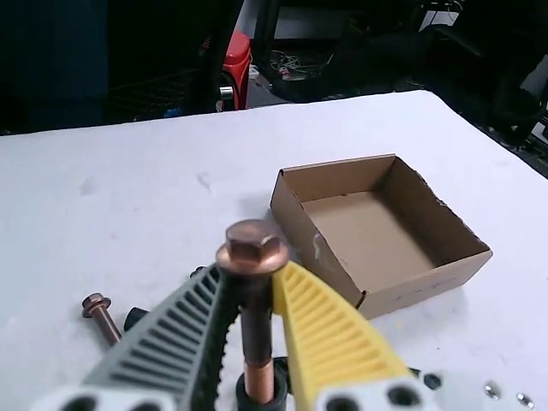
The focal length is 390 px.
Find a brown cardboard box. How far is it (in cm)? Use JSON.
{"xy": [366, 224], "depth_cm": 41.9}
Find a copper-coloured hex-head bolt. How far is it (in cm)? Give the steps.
Pixel: (252, 252)
Endpoints: (253, 220), (253, 275)
Size in pixels = 275 - 220 = 55 px
Actual size ≈ 1.7 cm
Distance from the camera = focal length * actual size / size in pixels = 390 * 1.7 / 55 = 12.1 cm
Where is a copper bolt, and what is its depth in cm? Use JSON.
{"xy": [96, 304], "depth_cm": 28.0}
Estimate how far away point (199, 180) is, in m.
0.419
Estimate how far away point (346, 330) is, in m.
0.091
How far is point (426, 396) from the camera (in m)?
0.073
